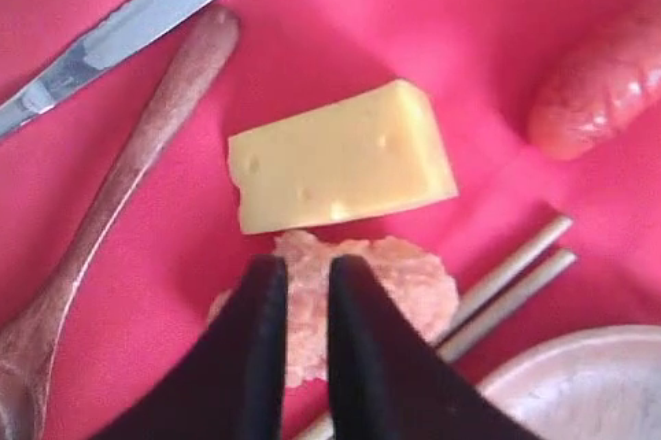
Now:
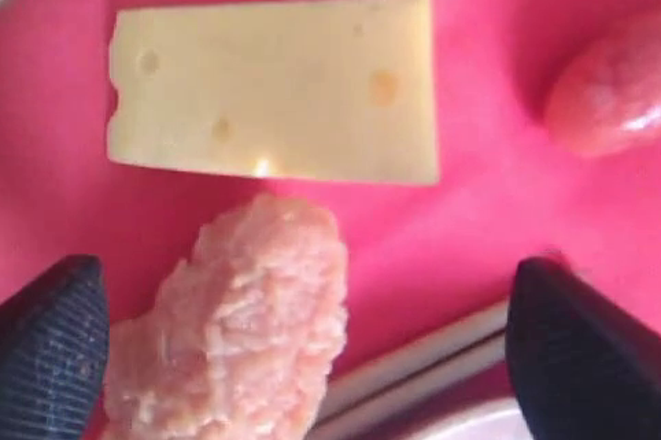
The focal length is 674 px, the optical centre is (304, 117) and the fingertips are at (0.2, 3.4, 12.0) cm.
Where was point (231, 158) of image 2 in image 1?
[316, 212]
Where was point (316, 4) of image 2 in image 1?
[341, 103]
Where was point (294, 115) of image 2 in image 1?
[346, 175]
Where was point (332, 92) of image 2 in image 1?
[364, 155]
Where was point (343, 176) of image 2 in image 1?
[385, 204]
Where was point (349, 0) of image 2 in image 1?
[360, 96]
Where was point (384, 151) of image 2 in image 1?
[405, 184]
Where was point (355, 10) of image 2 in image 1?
[364, 101]
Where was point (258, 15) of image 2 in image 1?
[309, 119]
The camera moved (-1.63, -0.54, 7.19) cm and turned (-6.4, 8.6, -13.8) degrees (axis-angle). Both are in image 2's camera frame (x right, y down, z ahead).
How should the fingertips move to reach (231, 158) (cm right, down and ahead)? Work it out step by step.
Same point in image 1: (316, 212)
Lens distortion: small
Without the rotation = (316, 212) rotated by (6.4, -8.6, 13.8) degrees = (201, 125)
Parallax in y = 125 − 158 = -33 px
Pixels from centre = 125 − 117 = 8 px
Depth = (focal length × move down − pixels from centre × move ahead) / parallax = (674 × (-0.54) − 8 × 7.19) / (-33) = (-363.96 − 57.52) / (-33) = -421.48 / (-33) = 12.8 cm
Right of the camera = (x − centre x) × depth / focal length = (231 − 304) × 12.8 / 674 = -1.4 cm
Down from the camera = (y − centre y) × depth / focal length = (158 − 117) × 12.8 / 674 = 0.8 cm
Offset = (right, down, depth) − fingertips = (-1.4, 0.8, 12.8) − (0.2, 3.4, 12.0) = (-1.6, -2.6, 0.8) cm
Between the fingers? no
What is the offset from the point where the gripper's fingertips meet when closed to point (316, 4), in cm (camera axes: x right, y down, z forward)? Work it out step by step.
Same point in image 1: (341, 103)
Lens distortion: small
Without the rotation = (341, 103) rotated by (6.4, -8.6, 13.8) degrees = (252, 25)
Parallax in x = 252 − 316 = -64 px
Pixels from centre = 252 − 304 = -52 px
Depth = (focal length × move right − pixels from centre × move ahead) / parallax = (674 × (-1.63) − (-52) × 7.19) / (-64) = (-1098.62 − (-373.88)) / (-64) = -724.74 / (-64) = 11.3 cm
Right of the camera = (x − centre x) × depth / focal length = (316 − 304) × 11.3 / 674 = 0.2 cm
Down from the camera = (y − centre y) × depth / focal length = (4 − 117) × 11.3 / 674 = -1.9 cm
Offset = (right, down, depth) − fingertips = (0.2, -1.9, 11.3) − (0.2, 3.4, 12.0) = (0.0, -5.3, -0.7) cm
Between the fingers? no
